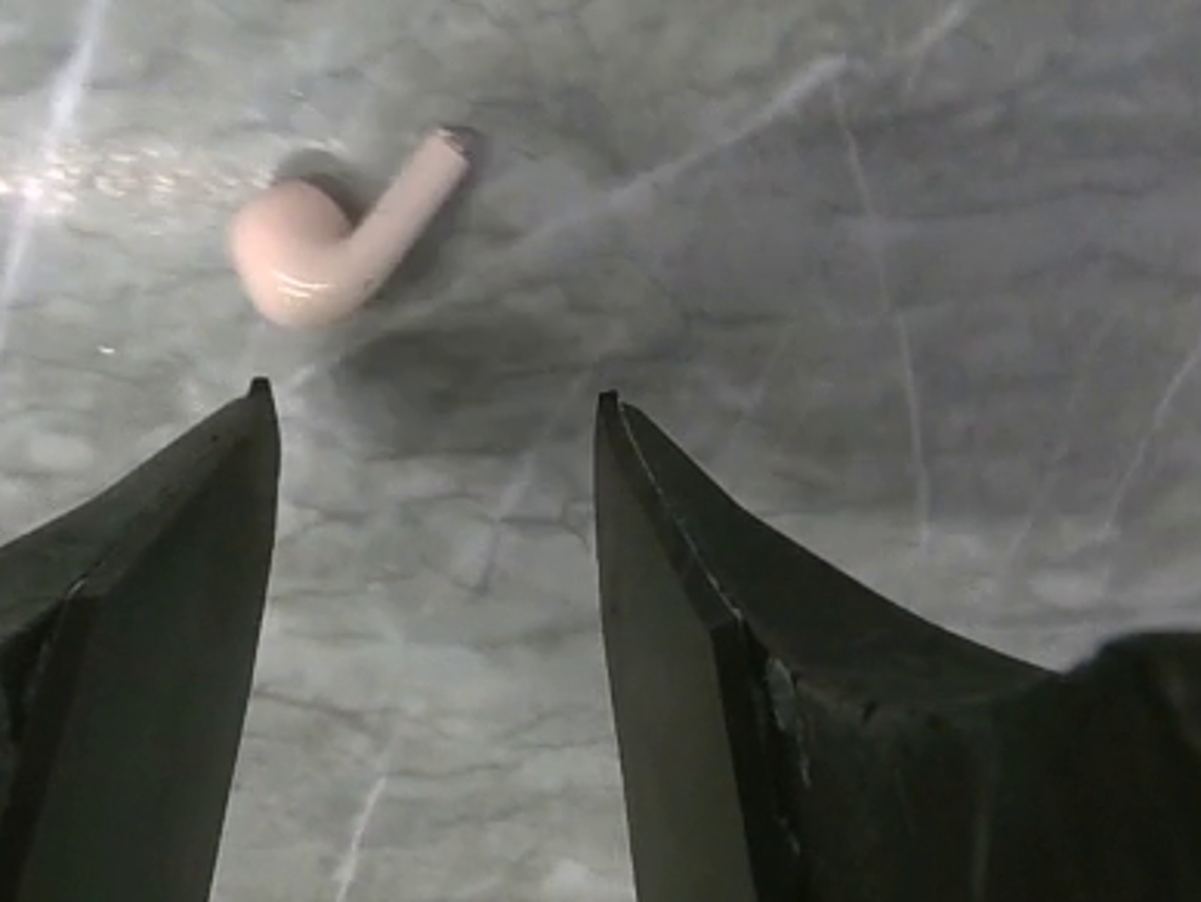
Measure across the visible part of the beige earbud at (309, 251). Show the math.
True span ≈ 2.8 cm
Edge pixels: (238, 276), (442, 206)
Apparent span = sqrt((442 - 238)^2 + (276 - 206)^2) = 216 px
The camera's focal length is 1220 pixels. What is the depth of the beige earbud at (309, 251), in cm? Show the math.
Distance from the camera = focal length * true span / apparent span = 1220 * 2.8 / 216 = 15.8 cm
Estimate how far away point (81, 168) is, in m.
0.157
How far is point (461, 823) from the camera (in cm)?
19.4
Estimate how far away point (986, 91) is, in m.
0.141
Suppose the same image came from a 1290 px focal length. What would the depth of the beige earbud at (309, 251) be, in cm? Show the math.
Distance from the camera = focal length * true span / apparent span = 1290 * 2.8 / 216 = 16.7 cm
